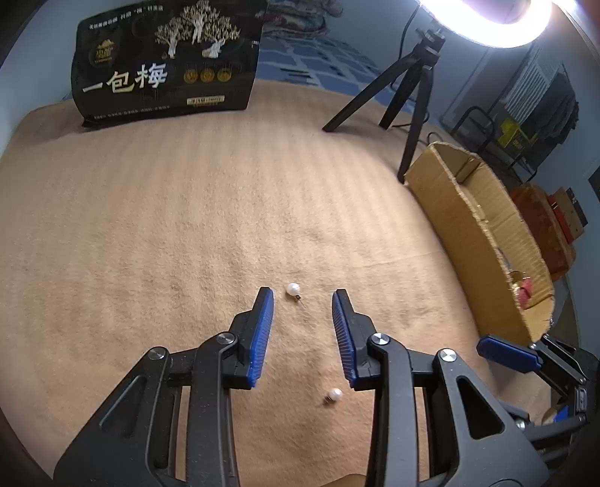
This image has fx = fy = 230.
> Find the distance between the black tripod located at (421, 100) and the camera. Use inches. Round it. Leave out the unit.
8
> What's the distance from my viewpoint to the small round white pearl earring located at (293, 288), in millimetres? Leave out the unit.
153
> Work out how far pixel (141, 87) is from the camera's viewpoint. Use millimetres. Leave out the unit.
172
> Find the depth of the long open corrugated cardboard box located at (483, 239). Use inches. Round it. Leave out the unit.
6
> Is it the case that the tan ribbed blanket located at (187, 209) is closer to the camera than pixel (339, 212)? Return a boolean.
true
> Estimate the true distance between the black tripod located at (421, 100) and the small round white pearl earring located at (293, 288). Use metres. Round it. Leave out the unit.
0.25
